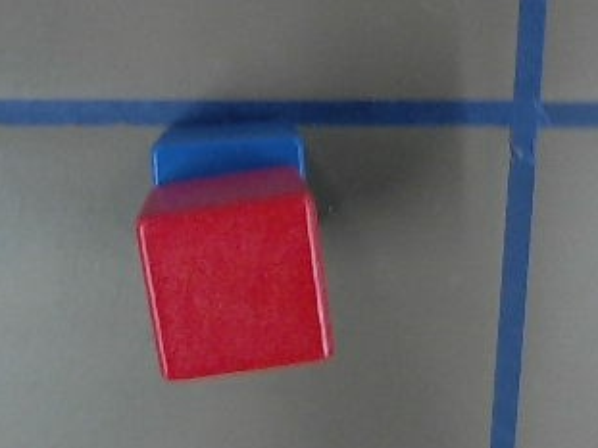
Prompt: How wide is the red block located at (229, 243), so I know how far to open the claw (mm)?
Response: The red block located at (229, 243): about 50mm.

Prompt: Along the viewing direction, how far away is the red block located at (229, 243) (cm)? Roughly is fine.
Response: It's 25cm away.

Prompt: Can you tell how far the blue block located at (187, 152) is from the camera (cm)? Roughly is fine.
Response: It's 29cm away.

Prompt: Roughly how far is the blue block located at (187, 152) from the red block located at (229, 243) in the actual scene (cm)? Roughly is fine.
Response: They're about 5cm apart.

